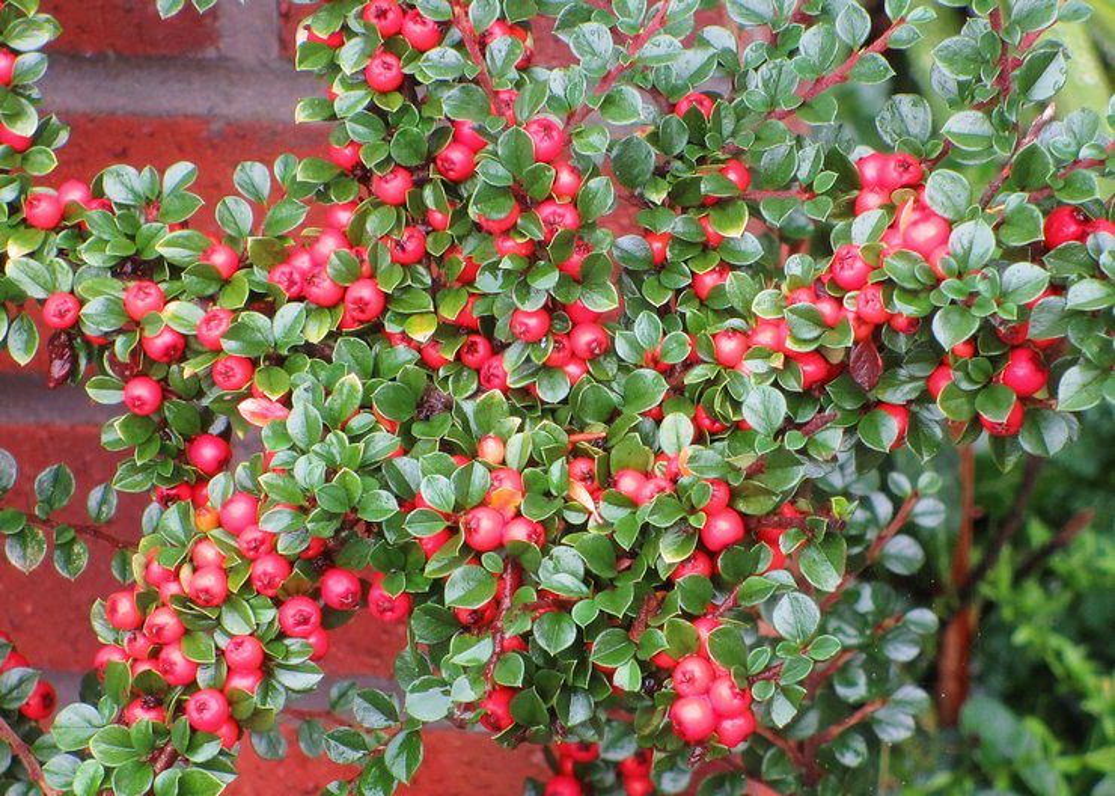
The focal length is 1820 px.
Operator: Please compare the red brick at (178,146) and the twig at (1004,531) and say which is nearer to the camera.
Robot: the red brick
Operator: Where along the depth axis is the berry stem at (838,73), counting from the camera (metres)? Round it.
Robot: 0.39 m
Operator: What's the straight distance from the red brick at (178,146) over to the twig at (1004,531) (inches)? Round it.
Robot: 12 in
